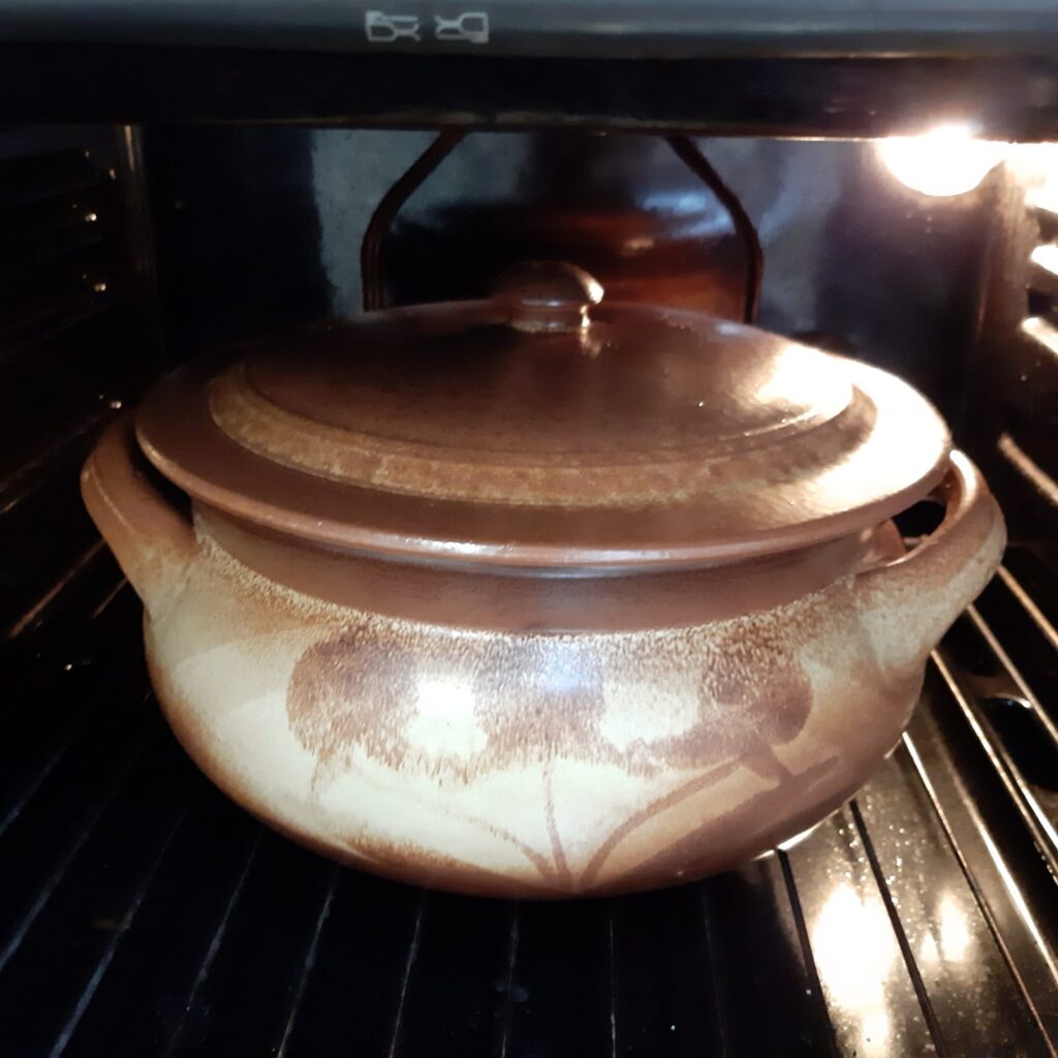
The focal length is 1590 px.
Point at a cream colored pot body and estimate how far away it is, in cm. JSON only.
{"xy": [534, 709], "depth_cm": 51.9}
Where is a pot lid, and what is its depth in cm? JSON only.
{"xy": [543, 434], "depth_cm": 53.5}
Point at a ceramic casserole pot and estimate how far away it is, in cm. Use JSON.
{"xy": [539, 582], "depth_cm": 51.5}
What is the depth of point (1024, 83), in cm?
44.7
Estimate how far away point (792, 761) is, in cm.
54.1
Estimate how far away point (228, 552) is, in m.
0.569
